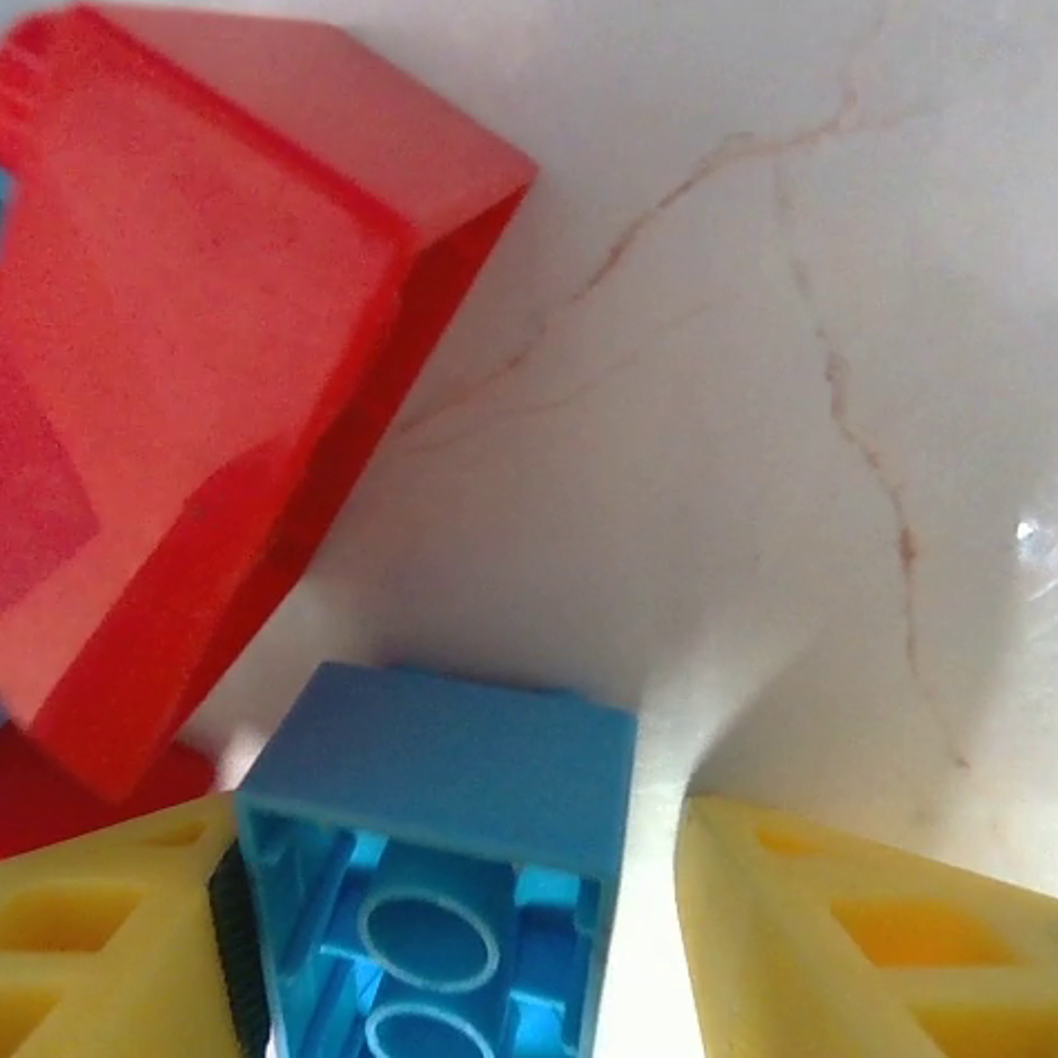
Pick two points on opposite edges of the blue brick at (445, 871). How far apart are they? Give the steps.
True size ~ 3.1 cm
Opposite edges: (243, 854), (615, 887)
Size in the image = sqrt((615 - 243)**2 + (887 - 854)**2) = 373 px
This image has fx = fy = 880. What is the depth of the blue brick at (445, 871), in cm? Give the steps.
Depth = focal length * true size / size in the image = 880 * 3.1 / 373 = 7.3 cm
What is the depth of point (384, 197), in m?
0.041
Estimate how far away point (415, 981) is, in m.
0.079
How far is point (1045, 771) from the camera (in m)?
0.079
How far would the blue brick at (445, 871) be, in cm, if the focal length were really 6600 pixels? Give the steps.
Depth = focal length * true size / size in the image = 6600 * 3.1 / 373 = 54.9 cm
